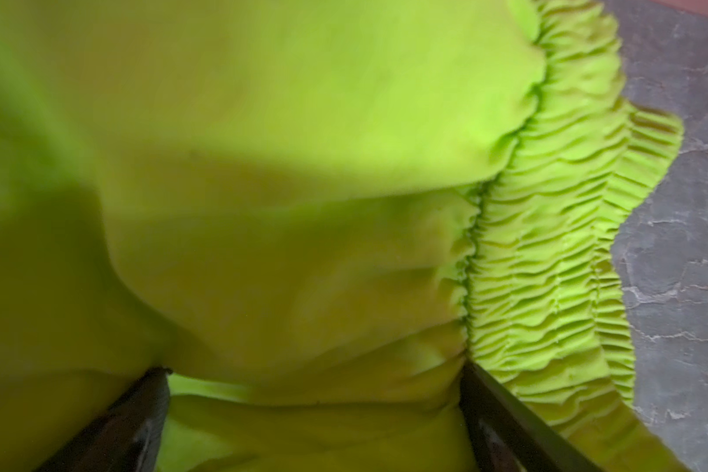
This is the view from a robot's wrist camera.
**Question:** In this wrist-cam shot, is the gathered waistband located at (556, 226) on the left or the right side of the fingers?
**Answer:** Right

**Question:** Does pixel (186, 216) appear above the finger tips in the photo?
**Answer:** Yes

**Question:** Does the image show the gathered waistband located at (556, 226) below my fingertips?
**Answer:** No

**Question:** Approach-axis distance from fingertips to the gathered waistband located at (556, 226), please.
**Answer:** 1 cm

